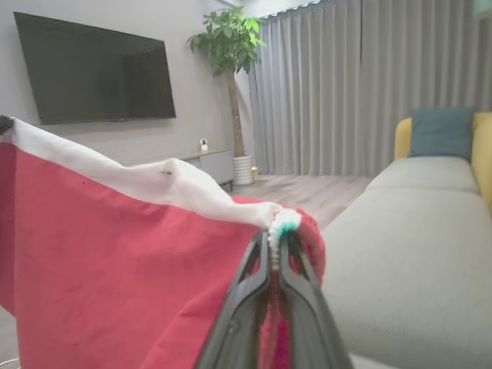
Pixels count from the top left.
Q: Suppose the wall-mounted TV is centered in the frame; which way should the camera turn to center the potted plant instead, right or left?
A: right
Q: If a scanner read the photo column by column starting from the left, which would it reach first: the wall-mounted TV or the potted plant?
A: the wall-mounted TV
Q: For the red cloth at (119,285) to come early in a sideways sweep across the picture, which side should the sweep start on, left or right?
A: left
